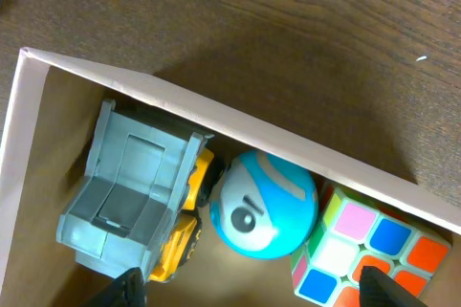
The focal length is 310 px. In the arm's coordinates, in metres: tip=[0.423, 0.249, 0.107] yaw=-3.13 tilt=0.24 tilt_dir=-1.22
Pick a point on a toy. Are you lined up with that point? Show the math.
Toy: at (264, 207)
Where the gripper would land: (254, 219)
Error right in the picture ≈ 0.005 m
Error up in the picture ≈ 0.007 m
Picture right, in the arm's axes = (cos(yaw), sin(yaw)) = (cos(-3.13), sin(-3.13)) = (-1.000, -0.012)
Picture up, in the arm's axes = (-sin(yaw), cos(yaw)) = (0.012, -1.000)
Move = error right * picture right + error up * picture up = 0.005 * (-1.000, -0.012) + 0.007 * (0.012, -1.000) = (-0.005, -0.007) m
Target = tip + move = (0.423, 0.249) + (-0.005, -0.007) = (0.418, 0.242) m
Distance to move = sqrt((-0.005)^2 + (-0.007)^2) = 0.009 m
Lined up (within 0.02 m)? 0.009 < 0.02, so yes
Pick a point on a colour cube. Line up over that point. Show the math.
Colour cube: at (364, 235)
Where the gripper would land: (254, 219)
Error right in the picture ≈ 0.053 m
Error up in the picture ≈ -0.006 m
Picture right, in the arm's axes = (cos(yaw), sin(yaw)) = (cos(-3.13), sin(-3.13)) = (-1.000, -0.012)
Picture up, in the arm's axes = (-sin(yaw), cos(yaw)) = (0.012, -1.000)
Move = error right * picture right + error up * picture up = 0.053 * (-1.000, -0.012) + (-0.006) * (0.012, -1.000) = (-0.053, 0.005) m
Target = tip + move = (0.423, 0.249) + (-0.053, 0.005) = (0.370, 0.254) m
Distance to move = sqrt((-0.053)^2 + 0.005^2) = 0.053 m
Lined up before moving (within 0.02 m)? 0.053 >= 0.02, so no
